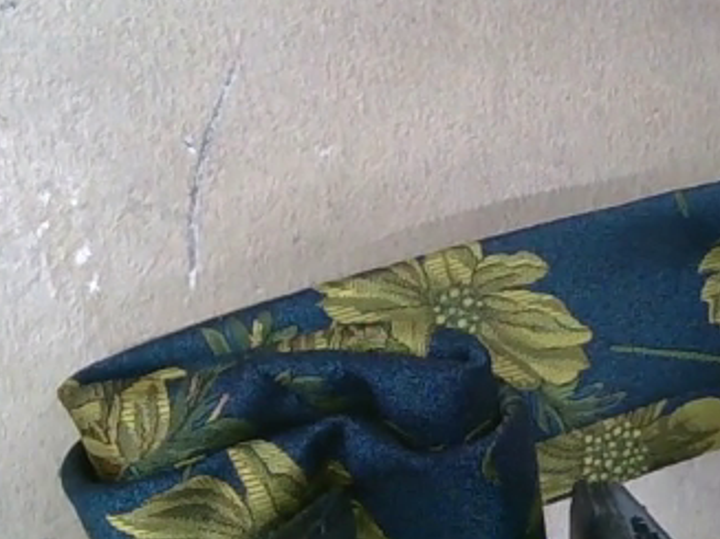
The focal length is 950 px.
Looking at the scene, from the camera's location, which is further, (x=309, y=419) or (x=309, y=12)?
(x=309, y=12)

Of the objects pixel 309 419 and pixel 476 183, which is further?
pixel 476 183

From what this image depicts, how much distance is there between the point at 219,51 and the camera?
15.9 centimetres

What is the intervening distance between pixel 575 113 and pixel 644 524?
0.08 meters

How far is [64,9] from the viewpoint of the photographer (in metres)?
0.16

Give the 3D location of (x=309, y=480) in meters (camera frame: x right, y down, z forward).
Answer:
(-0.007, 0.030, 0.135)

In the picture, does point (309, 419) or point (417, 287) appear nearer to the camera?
point (309, 419)

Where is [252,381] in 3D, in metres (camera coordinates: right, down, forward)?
(-0.015, 0.016, 0.137)

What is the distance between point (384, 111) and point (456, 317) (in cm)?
3.6

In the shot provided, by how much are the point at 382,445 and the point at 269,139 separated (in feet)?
0.19

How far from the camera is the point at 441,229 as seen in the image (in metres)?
0.17

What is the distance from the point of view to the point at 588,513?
5.67 inches

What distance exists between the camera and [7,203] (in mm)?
160

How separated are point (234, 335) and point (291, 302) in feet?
0.04

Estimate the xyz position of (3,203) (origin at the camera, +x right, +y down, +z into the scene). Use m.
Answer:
(-0.054, -0.010, 0.160)

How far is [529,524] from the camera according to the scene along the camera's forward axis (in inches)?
5.25

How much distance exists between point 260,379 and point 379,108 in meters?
0.05

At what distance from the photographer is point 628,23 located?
6.40 inches

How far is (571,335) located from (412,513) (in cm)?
4.5

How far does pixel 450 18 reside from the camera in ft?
0.53

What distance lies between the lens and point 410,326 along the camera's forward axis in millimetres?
157
